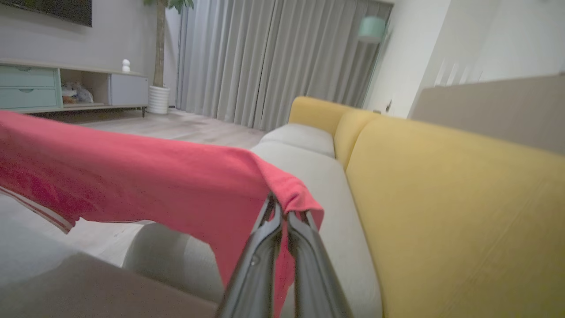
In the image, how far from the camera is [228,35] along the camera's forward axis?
3164mm

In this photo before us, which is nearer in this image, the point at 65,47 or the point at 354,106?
the point at 65,47

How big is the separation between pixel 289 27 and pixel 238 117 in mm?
1486

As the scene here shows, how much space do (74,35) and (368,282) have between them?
9.682ft

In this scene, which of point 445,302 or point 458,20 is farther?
point 458,20

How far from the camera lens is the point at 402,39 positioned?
1983 mm

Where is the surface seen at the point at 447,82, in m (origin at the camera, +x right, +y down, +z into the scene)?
(0.973, -0.555, 1.256)

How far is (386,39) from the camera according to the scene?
267.5 cm

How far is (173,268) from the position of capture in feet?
1.390

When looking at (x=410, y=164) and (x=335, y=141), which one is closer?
(x=410, y=164)

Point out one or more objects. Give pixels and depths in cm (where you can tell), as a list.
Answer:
- garment [133,176]
- low cabinet [66,86]
- yellow backrest [441,198]: 40.7 cm
- potted plant [158,53]: 273.5 cm

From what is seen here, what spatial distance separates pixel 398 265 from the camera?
1.533ft

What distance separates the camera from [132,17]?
240.8cm

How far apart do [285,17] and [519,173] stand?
349.3cm

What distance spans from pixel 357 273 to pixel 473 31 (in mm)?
1608

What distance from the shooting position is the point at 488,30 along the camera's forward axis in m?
1.195

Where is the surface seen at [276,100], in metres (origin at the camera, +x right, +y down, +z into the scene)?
(-0.092, -1.175, 3.373)

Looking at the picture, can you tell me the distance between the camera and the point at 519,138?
0.601m
